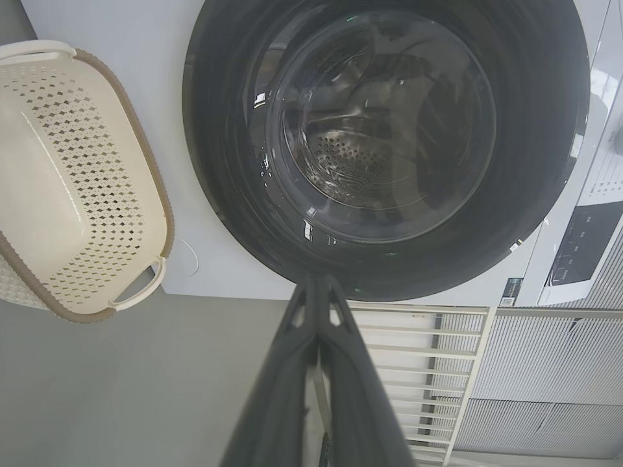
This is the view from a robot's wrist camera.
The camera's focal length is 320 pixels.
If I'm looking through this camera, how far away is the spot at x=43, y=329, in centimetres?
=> 42.4
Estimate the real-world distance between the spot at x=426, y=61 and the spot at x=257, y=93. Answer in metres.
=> 0.198
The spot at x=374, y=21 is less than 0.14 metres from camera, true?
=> No.
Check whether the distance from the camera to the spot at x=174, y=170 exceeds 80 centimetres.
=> No.
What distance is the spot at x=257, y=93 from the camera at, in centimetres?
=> 37.0
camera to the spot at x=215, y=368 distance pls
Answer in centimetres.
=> 87.0
